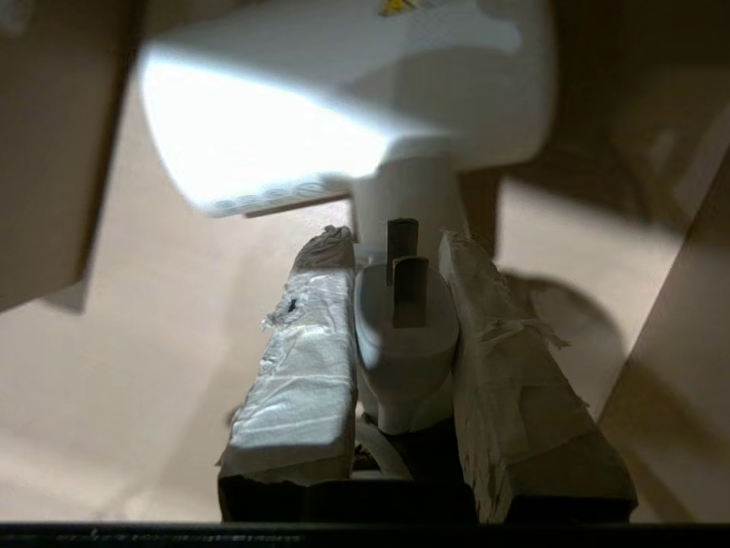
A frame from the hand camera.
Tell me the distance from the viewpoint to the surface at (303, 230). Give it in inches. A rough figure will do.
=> about 10 in
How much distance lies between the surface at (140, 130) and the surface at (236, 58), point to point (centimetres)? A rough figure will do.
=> about 11 cm
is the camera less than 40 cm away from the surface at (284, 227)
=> yes
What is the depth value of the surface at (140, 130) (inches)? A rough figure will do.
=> about 10 in
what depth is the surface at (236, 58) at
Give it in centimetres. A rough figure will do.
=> about 17 cm
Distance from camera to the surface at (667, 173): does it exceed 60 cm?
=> no
